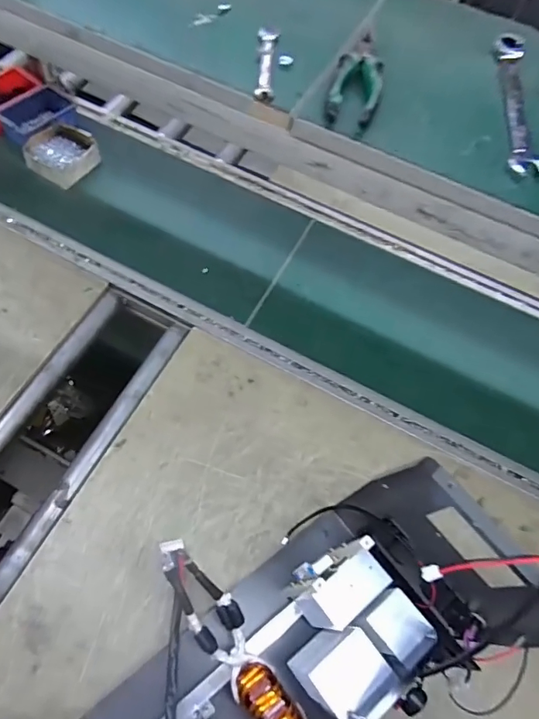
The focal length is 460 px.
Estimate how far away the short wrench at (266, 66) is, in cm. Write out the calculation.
Opposite edges: (268, 30), (263, 103)
Actual span across the view ~ 7.6 cm
Span in the image = sqrt((268 - 263)**2 + (103 - 30)**2) = 73 px
Depth = focal length * actual span / span in the image = 460 * 7.6 / 73 = 47.9 cm
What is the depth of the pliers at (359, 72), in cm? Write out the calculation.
Opposite edges: (368, 32), (331, 128)
Actual span across the view ~ 10.2 cm
Span in the image = sqrt((368 - 331)**2 + (128 - 32)**2) = 103 px
Depth = focal length * actual span / span in the image = 460 * 10.2 / 103 = 45.6 cm
